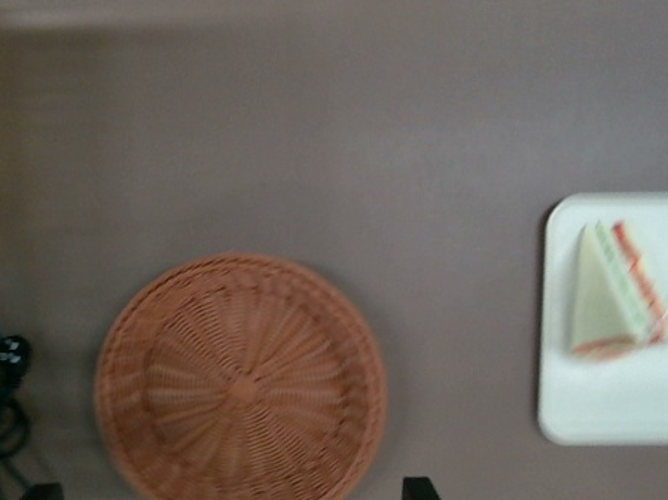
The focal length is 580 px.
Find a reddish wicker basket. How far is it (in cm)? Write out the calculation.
Position in the image: (240, 371)
Endpoints: (97, 395), (384, 395)
Apparent span = 384 - 97 = 287 px
Physical span ≈ 29.1 cm
Depth = focal length × physical span / apparent span = 580 × 29.1 / 287 = 58.8 cm
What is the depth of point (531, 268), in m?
0.614
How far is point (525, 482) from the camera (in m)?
0.641
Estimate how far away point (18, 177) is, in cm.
61.7
